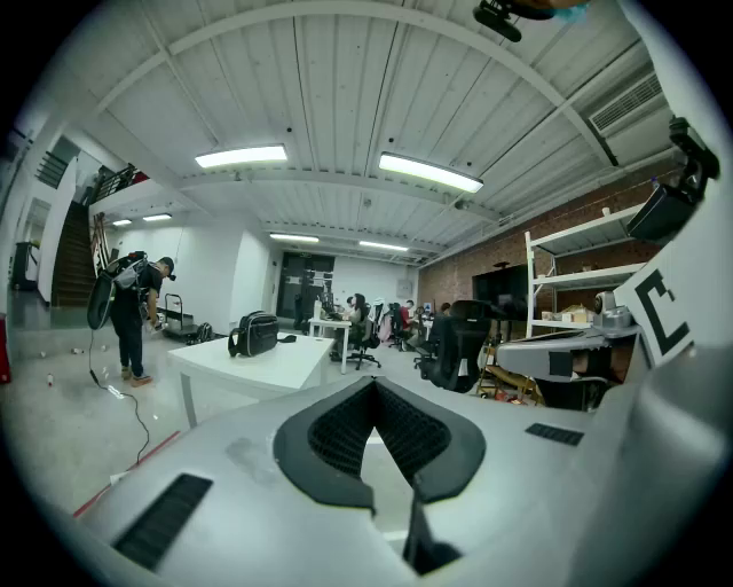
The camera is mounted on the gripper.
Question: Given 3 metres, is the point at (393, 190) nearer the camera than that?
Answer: yes

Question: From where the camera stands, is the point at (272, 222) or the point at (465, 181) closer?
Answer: point at (465, 181)

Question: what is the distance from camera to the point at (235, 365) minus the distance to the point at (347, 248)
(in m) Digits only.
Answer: -3.89

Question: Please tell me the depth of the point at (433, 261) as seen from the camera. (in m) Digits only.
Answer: 4.48

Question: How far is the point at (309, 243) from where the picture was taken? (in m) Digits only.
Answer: 4.32

